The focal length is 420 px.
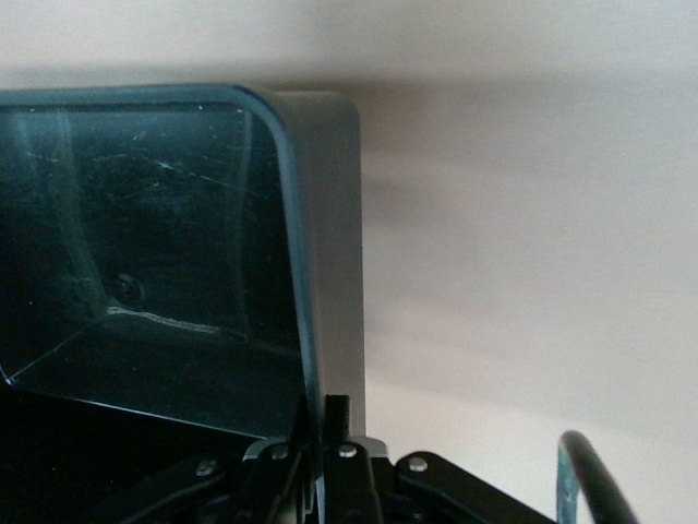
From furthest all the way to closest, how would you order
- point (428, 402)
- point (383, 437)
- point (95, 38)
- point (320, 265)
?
point (383, 437) → point (428, 402) → point (95, 38) → point (320, 265)

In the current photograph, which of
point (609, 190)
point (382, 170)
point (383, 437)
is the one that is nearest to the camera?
point (609, 190)

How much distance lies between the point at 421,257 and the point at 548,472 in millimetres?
257

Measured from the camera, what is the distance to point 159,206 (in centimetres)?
25.6

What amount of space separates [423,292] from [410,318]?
0.031 m

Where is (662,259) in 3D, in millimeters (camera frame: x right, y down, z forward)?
(198, -3, 266)

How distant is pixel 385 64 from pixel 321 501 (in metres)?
0.238

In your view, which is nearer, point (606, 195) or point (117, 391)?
point (606, 195)

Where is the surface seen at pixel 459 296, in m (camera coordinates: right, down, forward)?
(0.085, 0.026, 0.331)

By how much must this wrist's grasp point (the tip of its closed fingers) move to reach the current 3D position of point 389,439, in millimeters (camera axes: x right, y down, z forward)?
(52, 130, 291)

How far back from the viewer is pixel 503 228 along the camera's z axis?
291 millimetres

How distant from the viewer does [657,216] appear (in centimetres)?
25.4

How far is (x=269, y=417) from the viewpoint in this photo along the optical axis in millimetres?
288

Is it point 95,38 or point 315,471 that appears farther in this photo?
point 95,38

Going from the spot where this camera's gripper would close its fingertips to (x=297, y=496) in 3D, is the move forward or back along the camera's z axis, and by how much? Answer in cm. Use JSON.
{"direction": "back", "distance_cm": 5.1}

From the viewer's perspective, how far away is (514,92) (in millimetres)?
245

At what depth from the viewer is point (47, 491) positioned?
0.252 metres

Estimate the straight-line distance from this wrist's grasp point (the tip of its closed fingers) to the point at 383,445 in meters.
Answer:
0.039

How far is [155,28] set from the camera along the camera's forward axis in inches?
11.73

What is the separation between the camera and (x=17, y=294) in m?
0.306

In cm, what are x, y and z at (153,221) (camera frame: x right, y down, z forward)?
(-12.4, -2.7, 26.2)

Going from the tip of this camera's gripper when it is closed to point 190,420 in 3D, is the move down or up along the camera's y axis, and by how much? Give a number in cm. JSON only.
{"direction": "down", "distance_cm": 5.3}

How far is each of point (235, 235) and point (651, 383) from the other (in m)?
0.321

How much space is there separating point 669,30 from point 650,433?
0.979ft

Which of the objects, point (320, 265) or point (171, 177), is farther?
point (171, 177)

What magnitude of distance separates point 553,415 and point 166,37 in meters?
0.429

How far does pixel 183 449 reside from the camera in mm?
283
